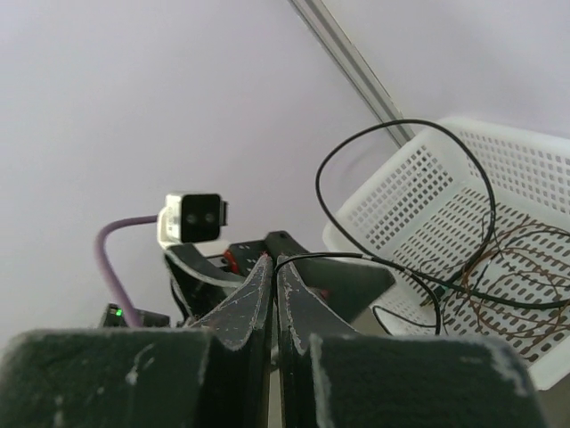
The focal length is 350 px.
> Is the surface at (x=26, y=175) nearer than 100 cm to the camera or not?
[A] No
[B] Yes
B
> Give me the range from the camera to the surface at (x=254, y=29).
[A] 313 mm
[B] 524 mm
B
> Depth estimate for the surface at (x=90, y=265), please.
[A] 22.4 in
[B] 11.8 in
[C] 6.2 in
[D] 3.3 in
A
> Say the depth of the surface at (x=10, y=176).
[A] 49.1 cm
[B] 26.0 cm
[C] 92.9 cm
A
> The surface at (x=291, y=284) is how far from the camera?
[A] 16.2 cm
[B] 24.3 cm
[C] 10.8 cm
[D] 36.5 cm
C
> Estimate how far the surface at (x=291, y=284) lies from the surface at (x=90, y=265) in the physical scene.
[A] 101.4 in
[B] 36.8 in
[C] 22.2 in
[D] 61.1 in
C
